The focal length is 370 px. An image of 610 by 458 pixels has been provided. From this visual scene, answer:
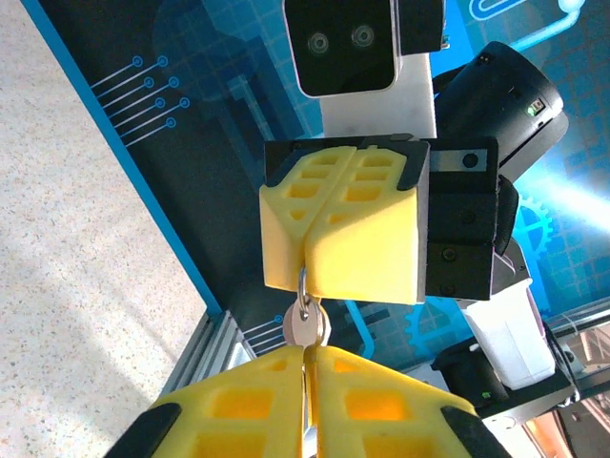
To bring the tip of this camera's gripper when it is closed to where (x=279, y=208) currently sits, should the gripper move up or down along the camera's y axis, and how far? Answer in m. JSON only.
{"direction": "up", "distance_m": 0.040}

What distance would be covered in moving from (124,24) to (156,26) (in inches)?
2.14

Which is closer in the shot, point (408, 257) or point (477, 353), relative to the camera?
point (408, 257)

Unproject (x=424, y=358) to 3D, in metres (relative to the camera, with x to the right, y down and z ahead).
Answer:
(0.253, 0.274, 0.781)

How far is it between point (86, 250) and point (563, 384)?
55.7cm

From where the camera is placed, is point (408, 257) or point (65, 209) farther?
point (65, 209)

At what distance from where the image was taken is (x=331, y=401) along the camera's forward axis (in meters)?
0.064

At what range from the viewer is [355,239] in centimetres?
9.5

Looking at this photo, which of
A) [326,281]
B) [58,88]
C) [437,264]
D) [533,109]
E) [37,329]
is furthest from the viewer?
[58,88]

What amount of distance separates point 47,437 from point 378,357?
605 millimetres

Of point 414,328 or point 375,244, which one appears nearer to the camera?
point 375,244

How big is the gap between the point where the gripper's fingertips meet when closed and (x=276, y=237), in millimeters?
35

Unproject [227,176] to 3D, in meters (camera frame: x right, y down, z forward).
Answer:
(-0.141, -0.095, 0.677)

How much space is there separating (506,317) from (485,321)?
0.76 inches

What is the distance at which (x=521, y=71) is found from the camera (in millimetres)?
195

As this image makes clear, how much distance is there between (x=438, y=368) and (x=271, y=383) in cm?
42.6

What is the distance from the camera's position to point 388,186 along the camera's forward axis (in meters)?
0.109

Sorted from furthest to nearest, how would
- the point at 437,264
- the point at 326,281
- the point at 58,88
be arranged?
the point at 58,88 → the point at 437,264 → the point at 326,281

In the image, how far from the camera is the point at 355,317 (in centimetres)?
75.8

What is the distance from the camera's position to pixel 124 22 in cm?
60.6

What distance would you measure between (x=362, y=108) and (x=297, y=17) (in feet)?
0.150

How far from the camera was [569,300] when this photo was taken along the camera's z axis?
2.393 feet

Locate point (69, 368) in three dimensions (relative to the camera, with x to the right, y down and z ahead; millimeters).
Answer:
(-240, 142, 373)

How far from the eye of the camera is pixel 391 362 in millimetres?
786

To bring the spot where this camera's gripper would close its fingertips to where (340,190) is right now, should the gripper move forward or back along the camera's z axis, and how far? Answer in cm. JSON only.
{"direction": "forward", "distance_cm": 1.9}

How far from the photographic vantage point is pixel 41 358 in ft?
1.148

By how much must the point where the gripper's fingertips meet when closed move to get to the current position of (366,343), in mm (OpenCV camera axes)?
(127, 207, 682)
